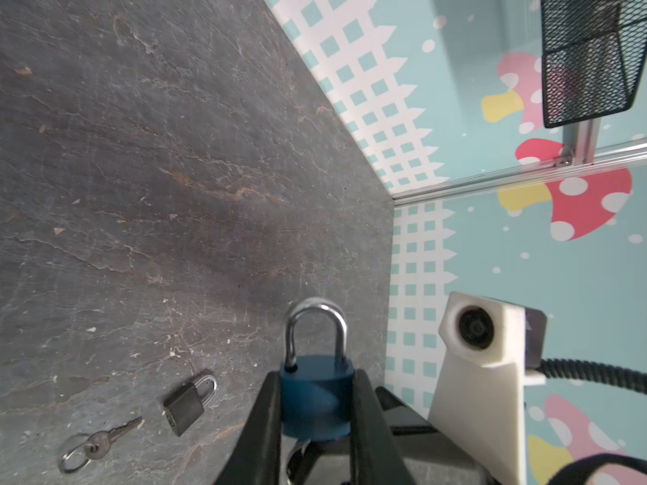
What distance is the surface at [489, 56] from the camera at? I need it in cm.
49.6
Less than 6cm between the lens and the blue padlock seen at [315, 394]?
No.
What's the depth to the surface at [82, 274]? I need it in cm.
20.6
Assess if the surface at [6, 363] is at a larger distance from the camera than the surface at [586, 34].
No.
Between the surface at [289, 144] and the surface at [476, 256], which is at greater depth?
surface at [476, 256]
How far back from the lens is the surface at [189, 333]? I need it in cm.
27.5
